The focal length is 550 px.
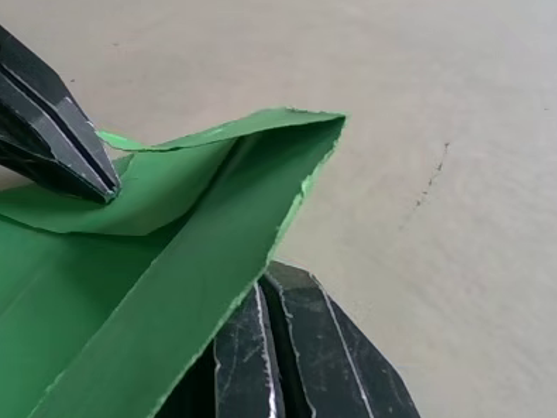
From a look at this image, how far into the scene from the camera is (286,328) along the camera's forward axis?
0.071 m

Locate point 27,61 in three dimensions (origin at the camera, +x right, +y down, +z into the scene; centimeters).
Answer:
(-7.5, -4.4, 15.7)

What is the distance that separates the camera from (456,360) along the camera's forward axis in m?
0.116

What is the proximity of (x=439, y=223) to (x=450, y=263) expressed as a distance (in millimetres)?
13

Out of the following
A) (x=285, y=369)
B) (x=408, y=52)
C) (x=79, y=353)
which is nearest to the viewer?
(x=285, y=369)

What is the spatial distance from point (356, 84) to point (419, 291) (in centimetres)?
9.1

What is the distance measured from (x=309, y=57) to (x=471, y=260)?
0.110m

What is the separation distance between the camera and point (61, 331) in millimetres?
127

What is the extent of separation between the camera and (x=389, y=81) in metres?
0.195

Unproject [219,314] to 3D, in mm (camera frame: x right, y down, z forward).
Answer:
(-8, 14, 72)

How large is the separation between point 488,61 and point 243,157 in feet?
0.372

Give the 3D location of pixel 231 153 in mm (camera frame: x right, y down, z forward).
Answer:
(-12, -14, 136)

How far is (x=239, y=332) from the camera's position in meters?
0.069

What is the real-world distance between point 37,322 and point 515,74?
16.7 centimetres

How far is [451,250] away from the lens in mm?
137

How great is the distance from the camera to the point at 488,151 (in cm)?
16.4

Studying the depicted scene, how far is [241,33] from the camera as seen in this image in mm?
233

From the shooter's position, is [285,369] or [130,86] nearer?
[285,369]

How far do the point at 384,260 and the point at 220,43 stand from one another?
0.434ft

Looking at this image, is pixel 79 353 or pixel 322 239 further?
pixel 322 239

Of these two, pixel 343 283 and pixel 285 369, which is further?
pixel 343 283

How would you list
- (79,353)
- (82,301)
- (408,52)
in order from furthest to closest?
1. (408,52)
2. (82,301)
3. (79,353)

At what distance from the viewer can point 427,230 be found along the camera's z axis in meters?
0.143
